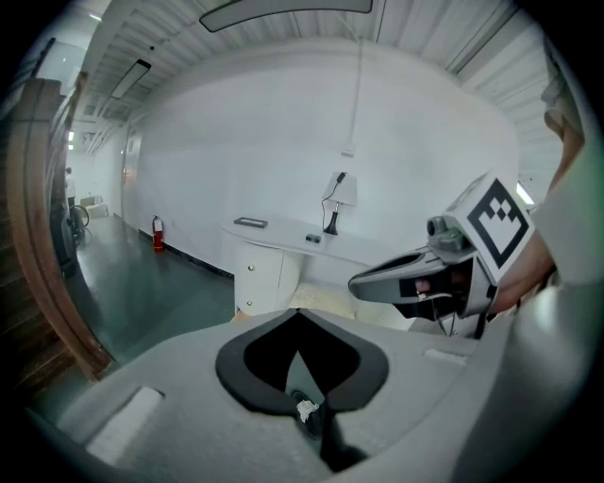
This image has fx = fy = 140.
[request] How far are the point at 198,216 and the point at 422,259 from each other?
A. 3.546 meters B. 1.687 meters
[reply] B
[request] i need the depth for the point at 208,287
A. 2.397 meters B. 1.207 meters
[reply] B
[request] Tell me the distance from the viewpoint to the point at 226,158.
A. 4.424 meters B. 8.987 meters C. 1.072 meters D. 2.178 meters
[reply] C
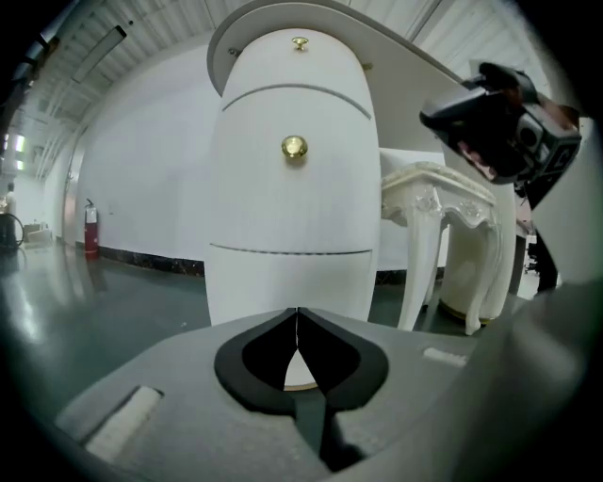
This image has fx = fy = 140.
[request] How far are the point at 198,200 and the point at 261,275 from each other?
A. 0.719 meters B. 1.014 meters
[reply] A
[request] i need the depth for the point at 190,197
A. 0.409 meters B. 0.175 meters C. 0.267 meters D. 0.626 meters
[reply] D
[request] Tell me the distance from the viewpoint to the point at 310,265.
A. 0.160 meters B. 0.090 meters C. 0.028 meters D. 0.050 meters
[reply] A
